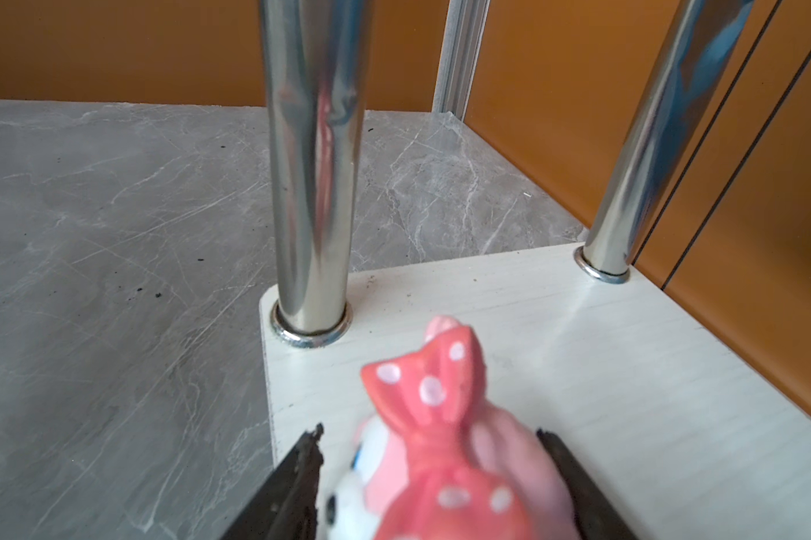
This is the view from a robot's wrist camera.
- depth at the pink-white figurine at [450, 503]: 6.0 centimeters
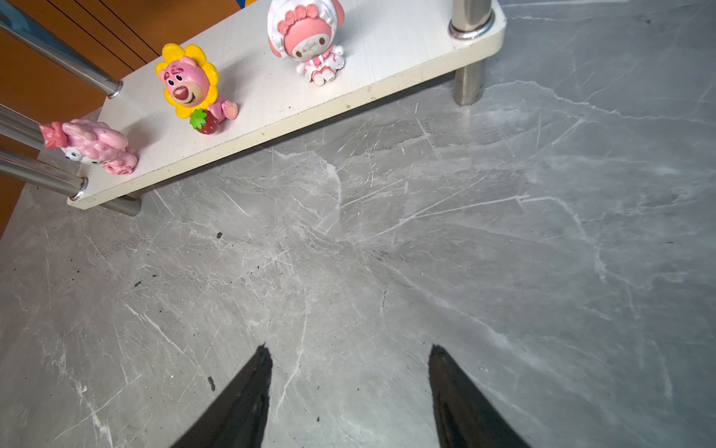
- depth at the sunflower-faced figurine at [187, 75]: 21.1 centimeters
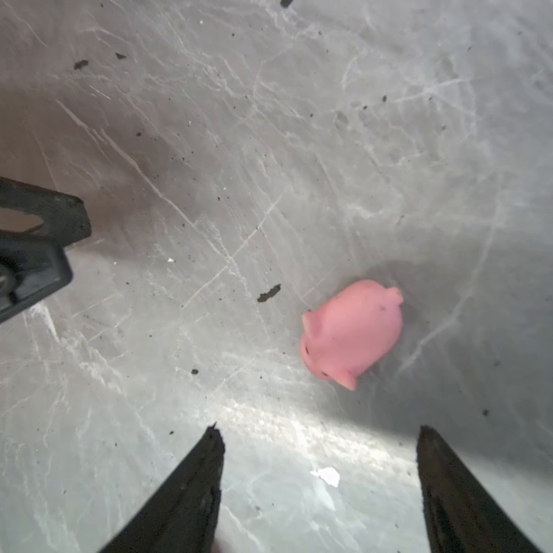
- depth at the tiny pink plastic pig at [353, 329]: 12.0 centimeters
